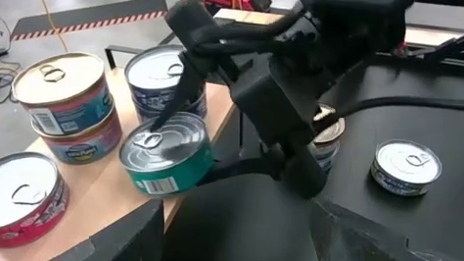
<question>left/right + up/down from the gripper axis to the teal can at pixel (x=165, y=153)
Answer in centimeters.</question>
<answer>left: 5.0 and down: 4.1</answer>
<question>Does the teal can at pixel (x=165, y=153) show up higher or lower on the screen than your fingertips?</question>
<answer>higher</answer>
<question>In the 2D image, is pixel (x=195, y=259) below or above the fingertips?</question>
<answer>below</answer>
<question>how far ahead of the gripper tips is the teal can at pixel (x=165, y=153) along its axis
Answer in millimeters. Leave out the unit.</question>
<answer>174</answer>
